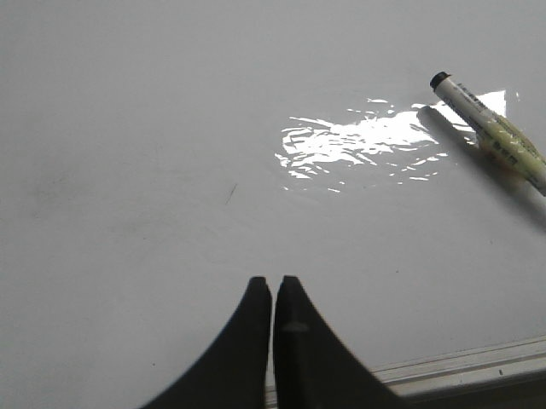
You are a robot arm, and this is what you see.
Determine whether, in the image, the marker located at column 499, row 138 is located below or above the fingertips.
above
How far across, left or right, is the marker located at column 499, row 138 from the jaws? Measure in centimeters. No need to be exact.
right 15 cm
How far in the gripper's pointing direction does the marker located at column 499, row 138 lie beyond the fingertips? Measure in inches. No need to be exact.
6 in
